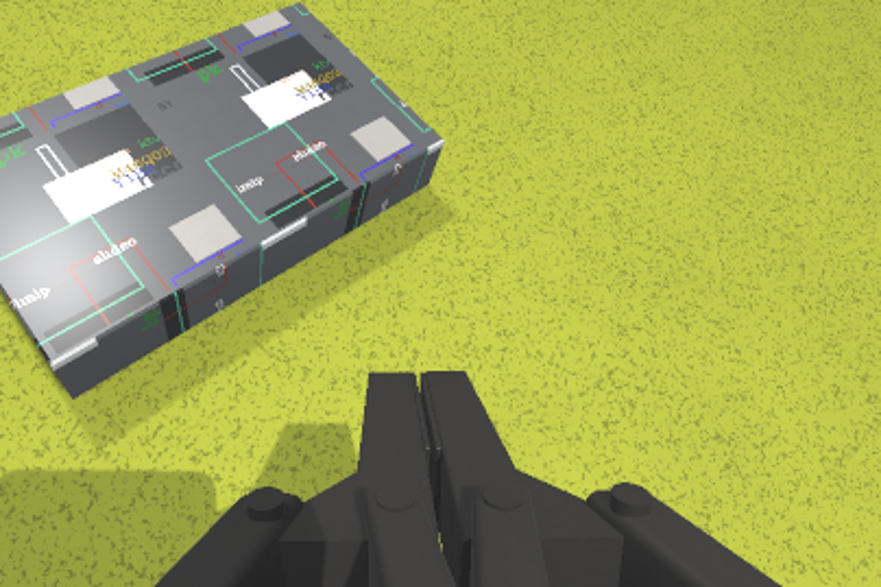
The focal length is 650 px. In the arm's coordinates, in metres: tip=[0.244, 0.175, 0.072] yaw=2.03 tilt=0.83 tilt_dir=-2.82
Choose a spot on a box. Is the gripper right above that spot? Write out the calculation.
Box: pixel (177, 186)
Spot straight below the gripper: (356, 499)
Error right in the picture ~ -0.059 m
Error up in the picture ~ 0.086 m
Picture right, in the arm's axes = (cos(yaw), sin(yaw)) = (cos(2.03), sin(2.03)) = (-0.443, 0.896)
Picture up, in the arm's axes = (-sin(yaw), cos(yaw)) = (-0.896, -0.443)
Move = error right * picture right + error up * picture up = -0.059 * (-0.443, 0.896) + 0.086 * (-0.896, -0.443) = (-0.051, -0.091) m
New position = tip + move = (0.244, 0.175) + (-0.051, -0.091) = (0.193, 0.084) m
Length of the move = sqrt((-0.051)**2 + (-0.091)**2) = 0.104 m
Lined up (within 0.02 m)? 0.104 >= 0.02, so no
